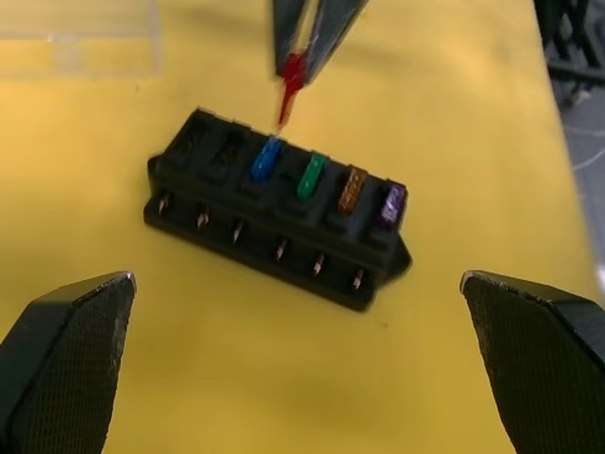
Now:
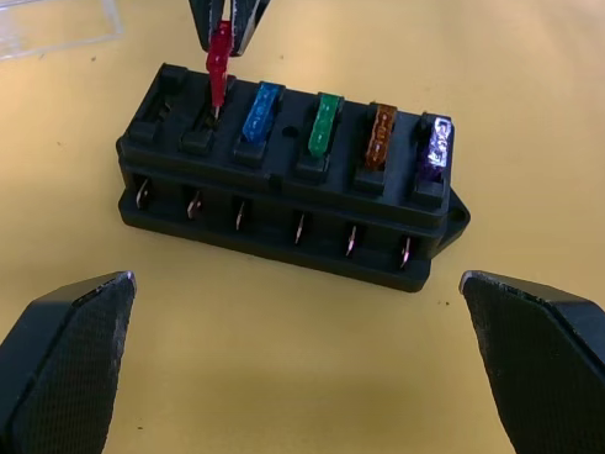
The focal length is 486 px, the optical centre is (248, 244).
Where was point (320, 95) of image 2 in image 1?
[312, 153]
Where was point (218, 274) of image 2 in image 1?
[214, 276]
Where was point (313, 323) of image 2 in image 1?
[281, 324]
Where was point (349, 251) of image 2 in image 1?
[316, 273]
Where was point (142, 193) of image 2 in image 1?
[164, 203]
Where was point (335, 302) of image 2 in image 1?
[301, 311]
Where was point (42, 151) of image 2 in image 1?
[86, 157]
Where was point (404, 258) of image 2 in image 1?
[357, 285]
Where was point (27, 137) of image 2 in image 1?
[76, 144]
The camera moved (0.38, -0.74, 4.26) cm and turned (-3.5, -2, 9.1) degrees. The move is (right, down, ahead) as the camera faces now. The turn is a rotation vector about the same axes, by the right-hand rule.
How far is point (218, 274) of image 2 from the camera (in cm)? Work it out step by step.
In image 1: (214, 276)
Lens distortion: small
Without the rotation = (214, 276) rotated by (3.5, 2, -9.1) degrees = (234, 250)
Parallax in y = 250 − 274 = -24 px
Pixels from centre = 250 − 244 = 6 px
Depth = (focal length × move down − pixels from centre × move ahead) / parallax = (486 × (-0.74) − 6 × 4.26) / (-24) = (-359.64 − 25.56) / (-24) = -385.2 / (-24) = 16.1 cm
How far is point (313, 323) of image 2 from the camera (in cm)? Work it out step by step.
In image 1: (281, 324)
Lens distortion: small
Without the rotation = (281, 324) rotated by (3.5, 2, -9.1) degrees = (308, 287)
Parallax in y = 287 − 323 = -36 px
Pixels from centre = 287 − 244 = 43 px
Depth = (focal length × move down − pixels from centre × move ahead) / parallax = (486 × (-0.74) − 43 × 4.26) / (-36) = (-359.64 − 183.18) / (-36) = -542.82 / (-36) = 15.1 cm
